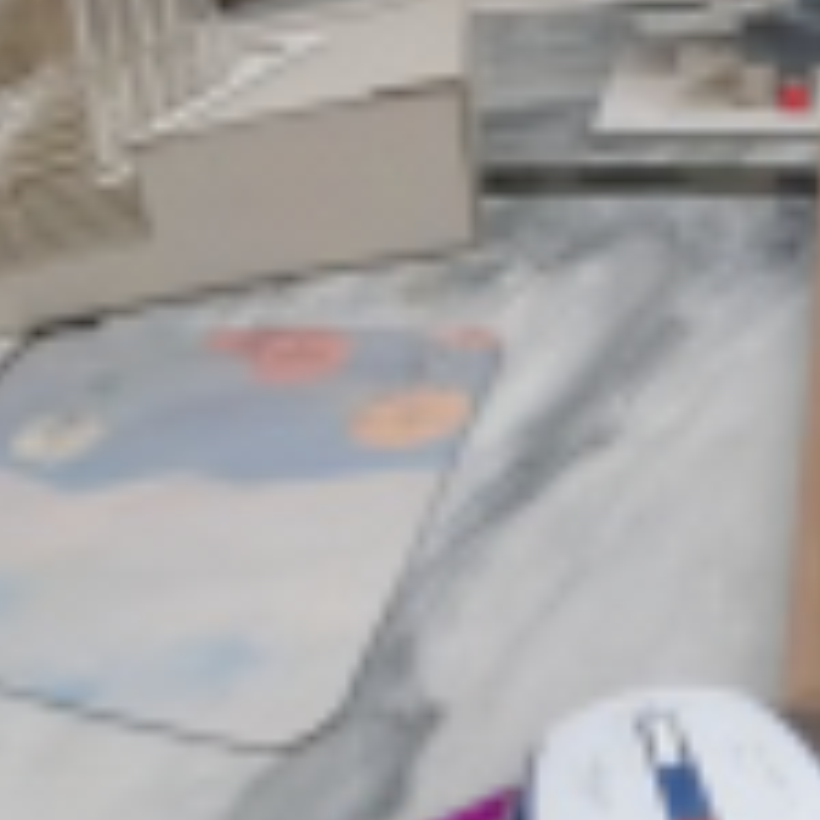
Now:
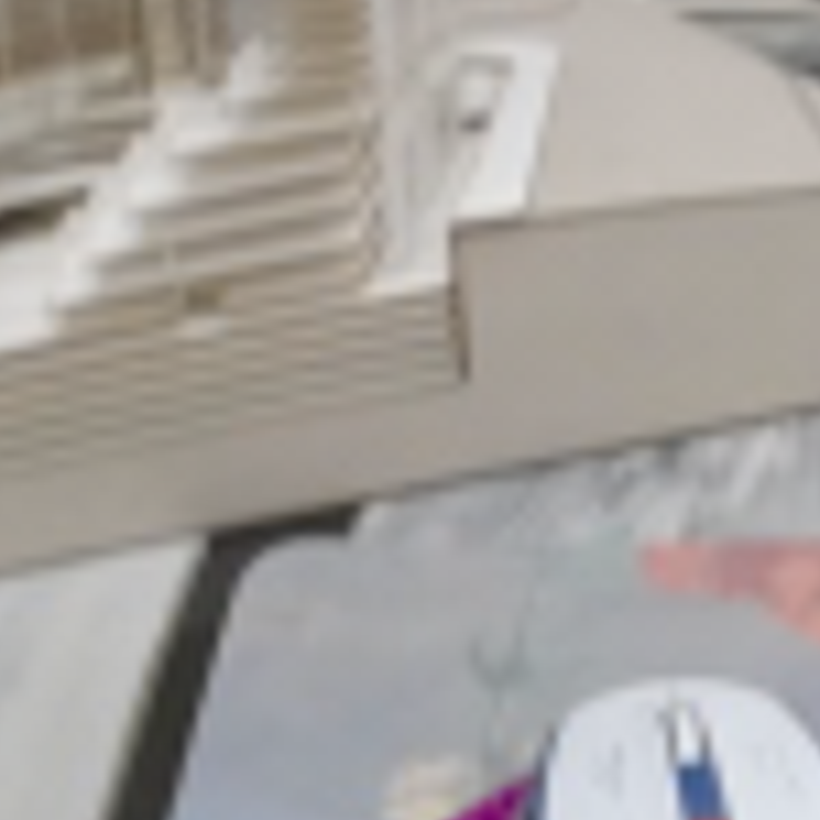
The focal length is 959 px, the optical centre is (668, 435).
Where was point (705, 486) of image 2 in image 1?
[284, 302]
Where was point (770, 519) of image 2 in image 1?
[303, 318]
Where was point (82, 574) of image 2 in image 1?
out of view
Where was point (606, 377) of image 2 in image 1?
[233, 233]
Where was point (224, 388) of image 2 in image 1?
[30, 241]
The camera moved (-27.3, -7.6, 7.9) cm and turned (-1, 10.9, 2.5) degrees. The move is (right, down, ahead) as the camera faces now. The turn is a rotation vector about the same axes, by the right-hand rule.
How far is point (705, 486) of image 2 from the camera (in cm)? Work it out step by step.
Match in image 1: (284, 302)
Lens distortion: too large to triangulate
Depth by eye ≈ 30.2 cm
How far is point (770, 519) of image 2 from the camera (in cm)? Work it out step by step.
Match in image 1: (303, 318)
Lens distortion: too large to triangulate
Depth by eye ≈ 29.0 cm
